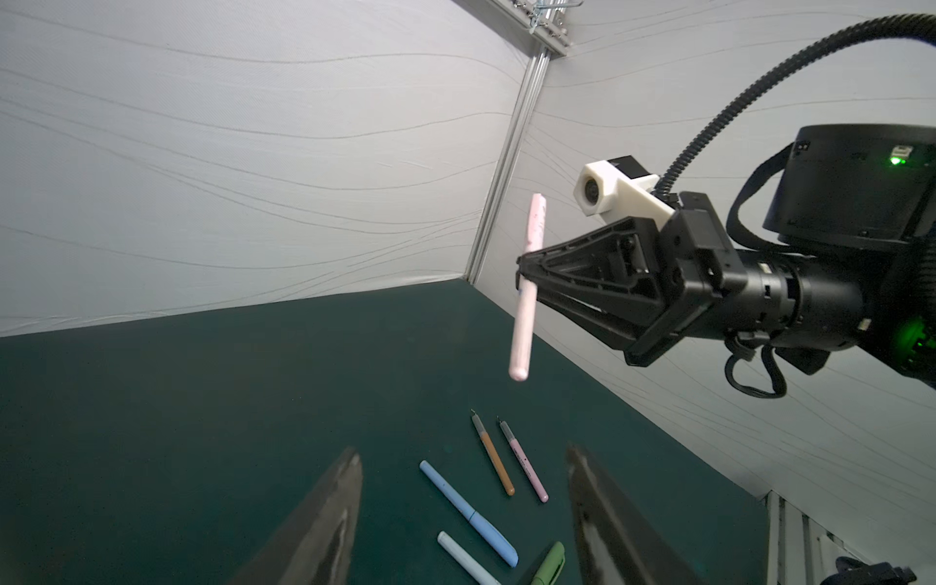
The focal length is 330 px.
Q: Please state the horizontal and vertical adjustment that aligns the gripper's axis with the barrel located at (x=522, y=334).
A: Right by 3.7cm, down by 2.3cm.
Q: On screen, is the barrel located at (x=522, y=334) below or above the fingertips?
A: Above.
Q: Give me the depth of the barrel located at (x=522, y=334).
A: About 19.0cm.
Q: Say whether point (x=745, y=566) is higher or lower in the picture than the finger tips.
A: Lower.
